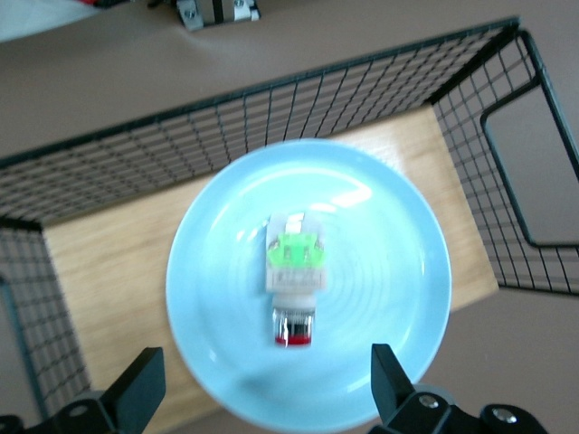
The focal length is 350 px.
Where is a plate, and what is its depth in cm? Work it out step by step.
Pixel: (380, 298)
Edge pixels: (166, 285), (450, 285)
Size in the image = 450 - 166 = 284 px
Real size ≈ 18.9 cm
Distance = focal length · real size / size in the image = 350 · 18.9 / 284 = 23.3 cm
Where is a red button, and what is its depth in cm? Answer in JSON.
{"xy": [294, 276], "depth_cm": 21.4}
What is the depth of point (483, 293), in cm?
26.4
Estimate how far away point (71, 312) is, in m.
0.229
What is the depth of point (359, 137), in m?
0.261
